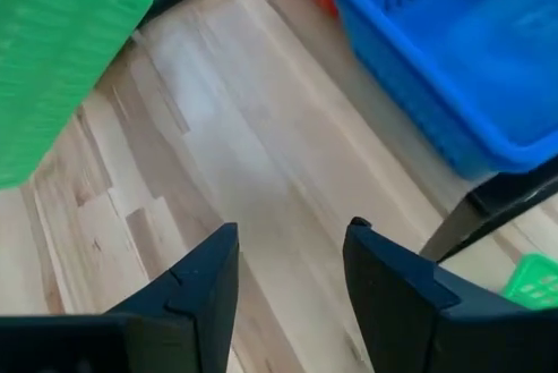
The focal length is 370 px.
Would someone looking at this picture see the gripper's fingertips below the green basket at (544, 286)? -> no
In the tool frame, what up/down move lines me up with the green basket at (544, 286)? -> down by 9.6 cm
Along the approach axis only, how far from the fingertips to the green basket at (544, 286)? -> 10.2 cm
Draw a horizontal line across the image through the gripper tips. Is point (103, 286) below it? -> yes
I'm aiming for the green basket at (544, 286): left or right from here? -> right
